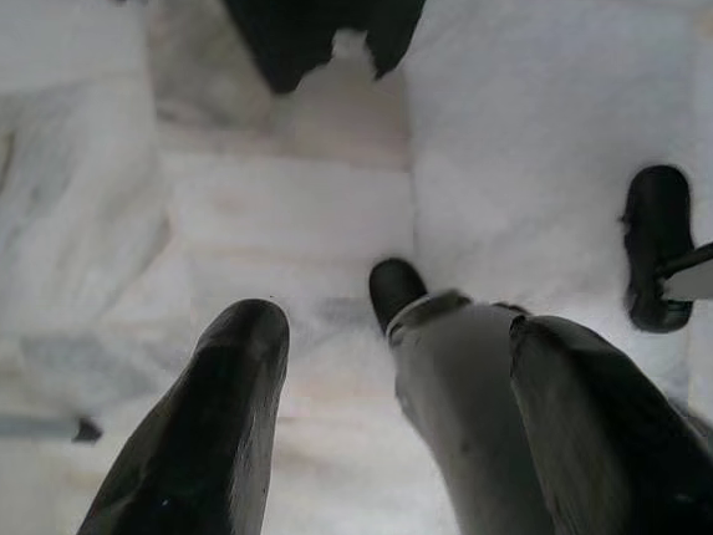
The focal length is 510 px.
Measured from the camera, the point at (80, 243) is sixty-six centimetres away.
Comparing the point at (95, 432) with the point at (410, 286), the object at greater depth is the point at (95, 432).
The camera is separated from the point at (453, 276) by sixty-three centimetres.
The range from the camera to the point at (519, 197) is sixty-two centimetres.
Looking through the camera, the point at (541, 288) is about sixty-three centimetres away.
